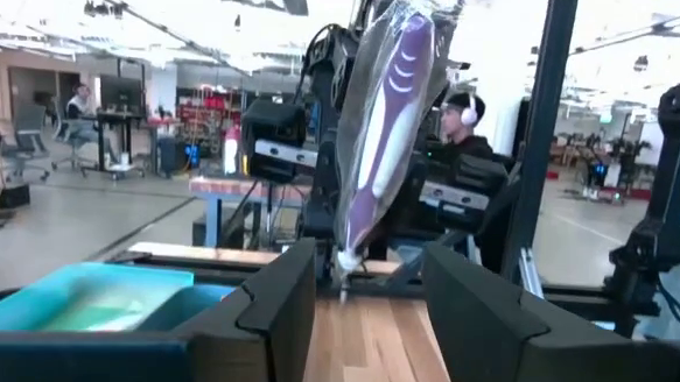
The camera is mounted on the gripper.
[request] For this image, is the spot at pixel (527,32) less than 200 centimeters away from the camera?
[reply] no
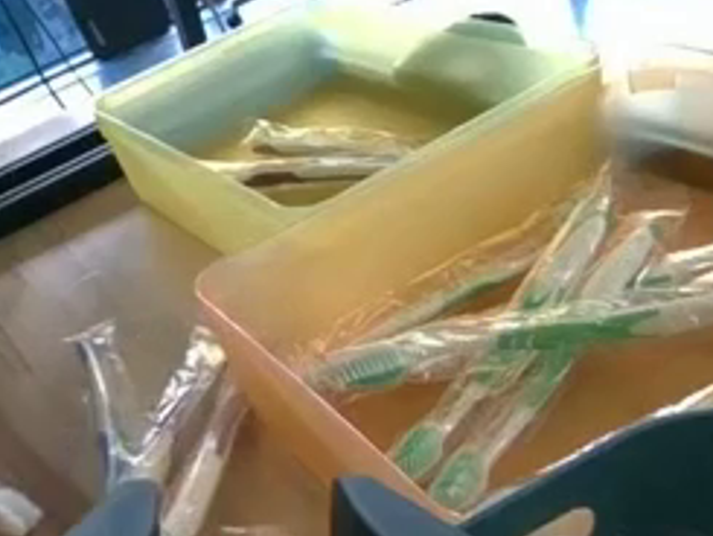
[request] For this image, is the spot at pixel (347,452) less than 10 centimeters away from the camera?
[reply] no
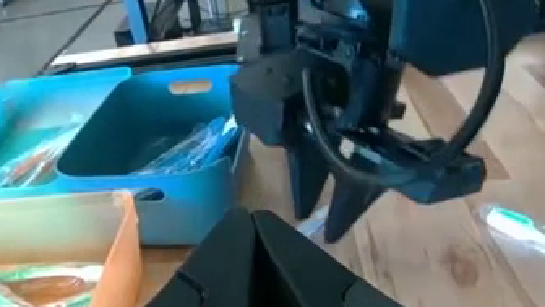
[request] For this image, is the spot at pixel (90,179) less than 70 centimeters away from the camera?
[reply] yes
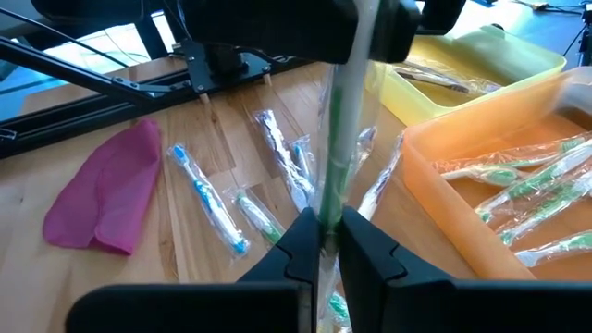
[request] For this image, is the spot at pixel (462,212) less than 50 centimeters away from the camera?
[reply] yes
